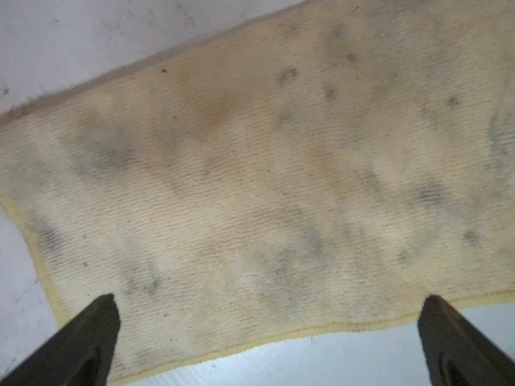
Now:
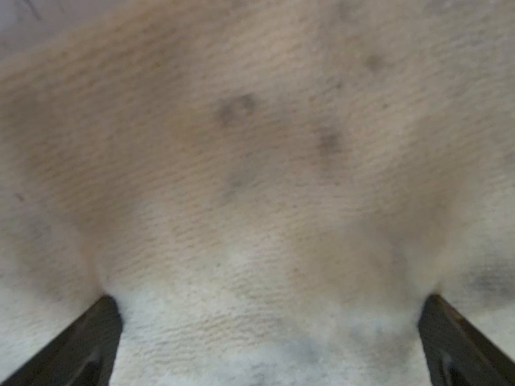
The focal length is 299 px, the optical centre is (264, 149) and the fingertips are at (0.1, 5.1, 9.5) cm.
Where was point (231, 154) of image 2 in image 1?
[282, 101]
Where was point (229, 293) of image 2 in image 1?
[272, 191]
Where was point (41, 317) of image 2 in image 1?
[160, 201]
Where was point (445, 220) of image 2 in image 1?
[394, 146]
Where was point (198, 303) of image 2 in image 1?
[253, 198]
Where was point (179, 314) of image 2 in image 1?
[241, 205]
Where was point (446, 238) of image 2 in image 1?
[396, 159]
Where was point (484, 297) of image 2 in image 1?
[426, 206]
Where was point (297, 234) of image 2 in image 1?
[313, 152]
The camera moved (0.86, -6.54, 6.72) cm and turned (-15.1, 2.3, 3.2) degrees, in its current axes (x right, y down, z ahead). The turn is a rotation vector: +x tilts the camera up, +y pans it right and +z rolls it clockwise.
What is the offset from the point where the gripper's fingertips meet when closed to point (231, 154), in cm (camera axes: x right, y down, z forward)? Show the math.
Match in image 1: (282, 101)
Lens distortion: small
With the camera's turn undone = (282, 101) rotated by (15.1, -2.3, -3.2) degrees = (266, 14)
Disparity in y = 14 - 154 = -140 px
Pixels from centre = 14 - 149 = -135 px
Depth = (focal length × move down - pixels from centre × move ahead) / disparity = (299 × (-6.54) - (-135) × 6.72) / (-140) = (-1955.46 - (-907.2)) / (-140) = -1048.26 / (-140) = 7.5 cm
Right of the camera = (x - centre x) × depth / focal length = (231 - 264) × 7.5 / 299 = -0.8 cm
Down from the camera = (y - centre y) × depth / focal length = (154 - 149) × 7.5 / 299 = 0.1 cm
From the fingertips = (right, down, depth) - fingertips = (-0.8, 0.1, 7.5) - (0.1, 5.1, 9.5) = (-0.9, -5.0, -2.0) cm
Would closing now pinch that exact spot? no
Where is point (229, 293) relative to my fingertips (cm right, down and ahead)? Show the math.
Match in image 1: (272, 191)
Lens distortion: small
With the camera's turn undone = (272, 191) rotated by (15.1, -2.3, -3.2) degrees = (260, 112)
Disparity in y = 112 - 293 = -181 px
Pixels from centre = 112 - 149 = -37 px
Depth = (focal length × move down - pixels from centre × move ahead) / disparity = (299 × (-6.54) - (-37) × 6.72) / (-181) = (-1955.46 - (-248.64)) / (-181) = -1706.82 / (-181) = 9.4 cm
Right of the camera ≈ -1.1 cm
Down from the camera ≈ 4.3 cm
From the fingertips = (right, down, depth) - fingertips = (-1.1, 4.3, 9.4) - (0.1, 5.1, 9.5) = (-1.2, -0.8, -0.1) cm
Would closing now pinch that exact spot? yes
